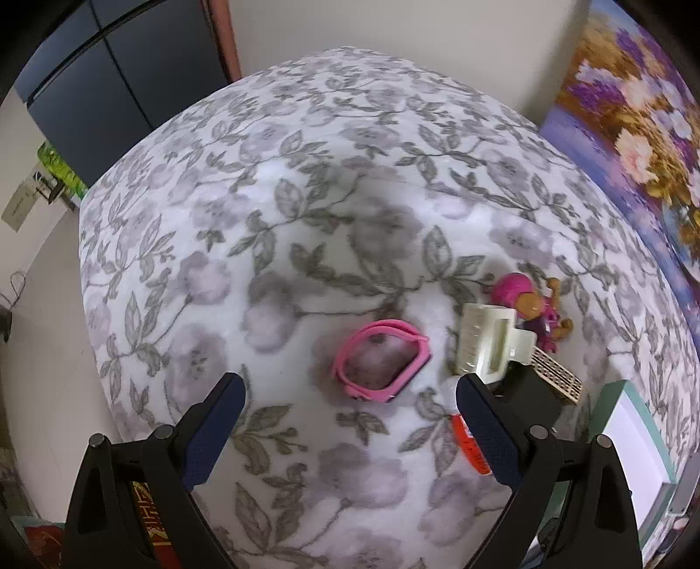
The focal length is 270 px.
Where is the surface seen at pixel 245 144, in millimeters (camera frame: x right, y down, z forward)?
(-131, -198, 281)

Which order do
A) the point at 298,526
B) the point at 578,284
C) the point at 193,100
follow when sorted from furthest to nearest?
the point at 193,100 → the point at 578,284 → the point at 298,526

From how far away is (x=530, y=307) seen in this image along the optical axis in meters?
0.157

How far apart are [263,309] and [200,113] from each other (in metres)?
0.415

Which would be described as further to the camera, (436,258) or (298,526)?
(436,258)

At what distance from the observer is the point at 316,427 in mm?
170

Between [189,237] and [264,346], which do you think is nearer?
[264,346]

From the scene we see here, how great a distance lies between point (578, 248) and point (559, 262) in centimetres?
3.1

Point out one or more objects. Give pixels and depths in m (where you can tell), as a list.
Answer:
- cream clip (486, 342): 0.150 m
- pink watch band (381, 359)
- dark cabinet (110, 83)

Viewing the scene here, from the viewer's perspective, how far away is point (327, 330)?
0.637 feet

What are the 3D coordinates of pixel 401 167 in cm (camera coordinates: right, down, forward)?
(5.5, -13.8, 25.1)

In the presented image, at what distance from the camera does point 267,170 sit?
25.6cm

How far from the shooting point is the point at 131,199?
268 millimetres

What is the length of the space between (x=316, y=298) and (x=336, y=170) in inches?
5.25

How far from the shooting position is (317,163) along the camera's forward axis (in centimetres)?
24.8

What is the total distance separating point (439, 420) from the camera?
0.168m

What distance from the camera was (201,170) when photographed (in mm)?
270

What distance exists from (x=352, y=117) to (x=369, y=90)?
0.096 m
